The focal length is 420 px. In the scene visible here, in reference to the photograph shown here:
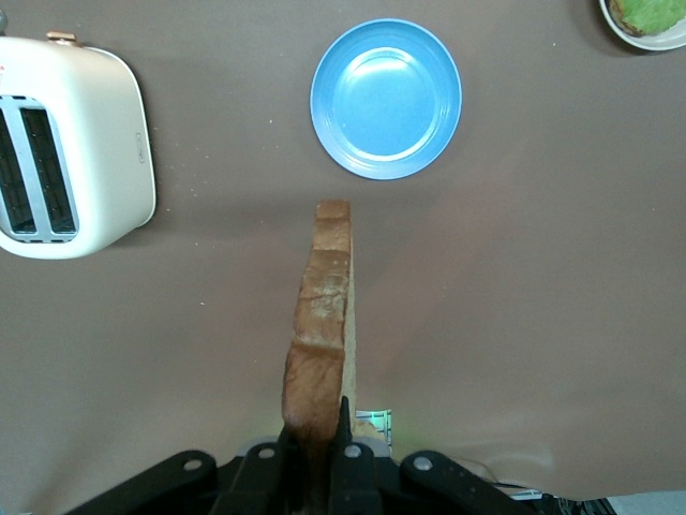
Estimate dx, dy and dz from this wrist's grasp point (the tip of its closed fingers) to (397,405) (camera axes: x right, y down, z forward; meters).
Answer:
(0.102, 0.199, 0.593)

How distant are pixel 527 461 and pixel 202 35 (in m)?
0.93

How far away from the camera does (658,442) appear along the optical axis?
2.690 feet

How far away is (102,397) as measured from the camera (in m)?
0.72

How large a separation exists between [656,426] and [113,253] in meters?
1.03

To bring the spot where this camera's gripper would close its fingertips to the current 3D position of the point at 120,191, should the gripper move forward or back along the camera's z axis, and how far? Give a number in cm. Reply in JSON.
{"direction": "forward", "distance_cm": 31.8}

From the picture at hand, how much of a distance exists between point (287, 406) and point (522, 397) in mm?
755

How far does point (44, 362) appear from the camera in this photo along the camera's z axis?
2.271 feet

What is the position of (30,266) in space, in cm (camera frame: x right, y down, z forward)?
(-48.2, 0.7, 62.7)

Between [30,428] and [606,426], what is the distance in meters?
1.07

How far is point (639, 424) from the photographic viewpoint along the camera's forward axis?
2.623 feet

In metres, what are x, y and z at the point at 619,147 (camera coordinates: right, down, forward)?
(0.396, -0.166, 0.598)

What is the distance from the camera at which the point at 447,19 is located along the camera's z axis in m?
0.53

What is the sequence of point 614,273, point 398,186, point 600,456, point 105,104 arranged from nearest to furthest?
1. point 105,104
2. point 398,186
3. point 614,273
4. point 600,456

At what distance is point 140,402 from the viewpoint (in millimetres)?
731

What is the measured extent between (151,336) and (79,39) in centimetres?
43.5

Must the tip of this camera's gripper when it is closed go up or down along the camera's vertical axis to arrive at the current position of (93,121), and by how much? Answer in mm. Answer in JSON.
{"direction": "up", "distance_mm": 208}

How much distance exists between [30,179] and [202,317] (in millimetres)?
317

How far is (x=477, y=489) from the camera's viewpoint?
0.323ft

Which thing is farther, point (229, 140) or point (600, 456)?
point (600, 456)

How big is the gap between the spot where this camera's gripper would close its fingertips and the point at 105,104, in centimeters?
44.7

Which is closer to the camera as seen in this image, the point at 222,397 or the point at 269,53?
the point at 269,53

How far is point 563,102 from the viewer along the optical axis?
571 millimetres

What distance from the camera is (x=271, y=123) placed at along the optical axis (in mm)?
566

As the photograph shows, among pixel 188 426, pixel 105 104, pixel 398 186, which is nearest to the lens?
pixel 105 104

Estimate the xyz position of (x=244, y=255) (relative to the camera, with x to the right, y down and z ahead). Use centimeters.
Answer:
(-15.6, -0.9, 63.7)

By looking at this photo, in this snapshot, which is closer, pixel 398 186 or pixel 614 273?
pixel 398 186
